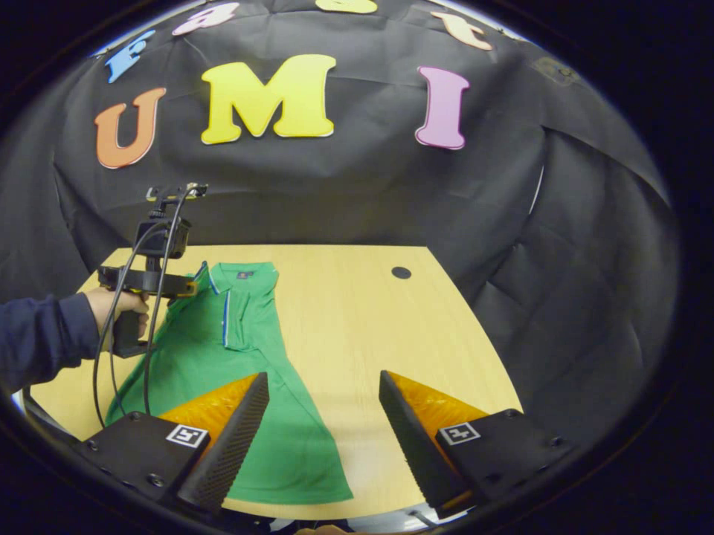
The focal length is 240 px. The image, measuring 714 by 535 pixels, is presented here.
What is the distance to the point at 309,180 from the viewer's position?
583 mm

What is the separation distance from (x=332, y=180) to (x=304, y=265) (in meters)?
0.268

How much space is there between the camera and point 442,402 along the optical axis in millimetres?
100

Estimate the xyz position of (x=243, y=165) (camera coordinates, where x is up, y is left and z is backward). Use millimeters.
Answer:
(309, 283, -521)

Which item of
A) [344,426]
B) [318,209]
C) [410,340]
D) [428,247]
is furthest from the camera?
[428,247]

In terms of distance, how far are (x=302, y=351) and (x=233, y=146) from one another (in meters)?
0.578

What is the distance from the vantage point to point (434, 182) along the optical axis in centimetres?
63.0

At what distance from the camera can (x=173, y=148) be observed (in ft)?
1.419

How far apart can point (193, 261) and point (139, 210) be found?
0.949ft

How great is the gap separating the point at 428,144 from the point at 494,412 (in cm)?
70.0

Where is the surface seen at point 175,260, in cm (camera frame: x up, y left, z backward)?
(2.9, 53.3, -56.0)

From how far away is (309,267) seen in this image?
2.006ft

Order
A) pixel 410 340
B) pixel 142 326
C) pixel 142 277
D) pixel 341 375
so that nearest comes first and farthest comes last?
pixel 142 277
pixel 142 326
pixel 341 375
pixel 410 340

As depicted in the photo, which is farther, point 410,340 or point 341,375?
point 410,340

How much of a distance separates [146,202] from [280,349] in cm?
64.9

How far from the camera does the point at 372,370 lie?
1.196ft

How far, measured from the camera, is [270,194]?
0.587 m

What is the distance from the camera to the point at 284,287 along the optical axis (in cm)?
53.0

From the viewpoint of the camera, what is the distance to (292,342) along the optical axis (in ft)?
1.299

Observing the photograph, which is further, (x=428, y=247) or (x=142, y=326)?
(x=428, y=247)

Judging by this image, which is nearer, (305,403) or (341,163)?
(305,403)

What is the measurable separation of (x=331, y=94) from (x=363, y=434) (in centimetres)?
77.9

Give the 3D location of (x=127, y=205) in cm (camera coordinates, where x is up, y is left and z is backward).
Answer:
(24.1, 71.1, -46.7)
